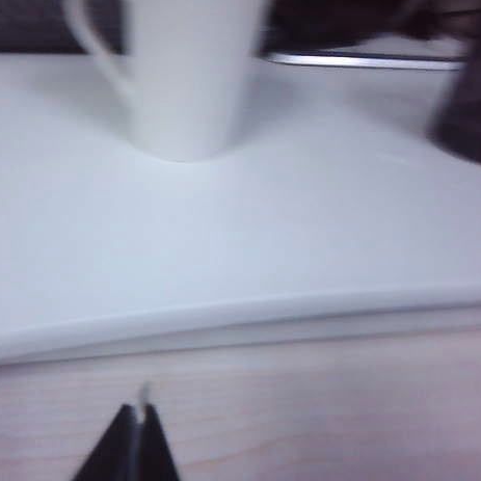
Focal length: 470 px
What's the left/right, up/down, in/out move that gets the jaws onto the white cup? Answer in mm.

Right by 11 millimetres, then up by 51 millimetres, then forward by 207 millimetres

